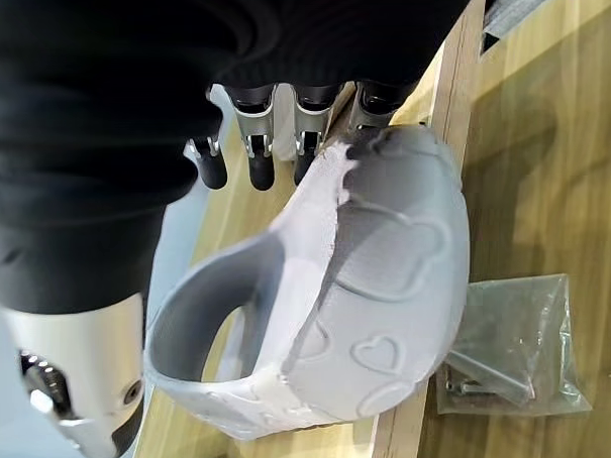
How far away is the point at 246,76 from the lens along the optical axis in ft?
0.244

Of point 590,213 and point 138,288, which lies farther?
point 590,213

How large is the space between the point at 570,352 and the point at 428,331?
20.8cm

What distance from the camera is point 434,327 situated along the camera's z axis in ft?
0.272

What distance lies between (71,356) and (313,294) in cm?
5.4

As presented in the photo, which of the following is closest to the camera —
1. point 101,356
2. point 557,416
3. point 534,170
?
point 101,356

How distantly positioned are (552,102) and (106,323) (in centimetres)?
37.1

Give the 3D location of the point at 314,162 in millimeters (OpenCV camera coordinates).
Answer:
(3, -24, 115)

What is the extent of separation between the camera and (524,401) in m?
0.235

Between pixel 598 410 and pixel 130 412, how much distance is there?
0.859 ft

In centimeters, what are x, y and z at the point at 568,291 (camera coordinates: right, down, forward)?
(18.6, 4.4, 23.4)

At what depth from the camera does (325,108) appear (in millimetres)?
125

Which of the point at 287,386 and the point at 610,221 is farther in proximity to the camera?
the point at 610,221

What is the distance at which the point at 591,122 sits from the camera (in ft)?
0.855

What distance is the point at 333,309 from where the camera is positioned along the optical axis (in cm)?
8.3

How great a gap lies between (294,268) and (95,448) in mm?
80

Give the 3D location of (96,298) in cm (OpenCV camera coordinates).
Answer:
(-4.0, 1.3, 5.8)

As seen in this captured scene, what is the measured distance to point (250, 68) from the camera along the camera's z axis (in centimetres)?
7.1

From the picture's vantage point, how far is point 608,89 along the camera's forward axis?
0.256 m

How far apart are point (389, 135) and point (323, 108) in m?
0.038

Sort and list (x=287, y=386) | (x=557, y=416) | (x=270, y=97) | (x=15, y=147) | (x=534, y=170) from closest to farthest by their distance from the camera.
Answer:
(x=15, y=147)
(x=287, y=386)
(x=270, y=97)
(x=557, y=416)
(x=534, y=170)

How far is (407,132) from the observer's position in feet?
0.317
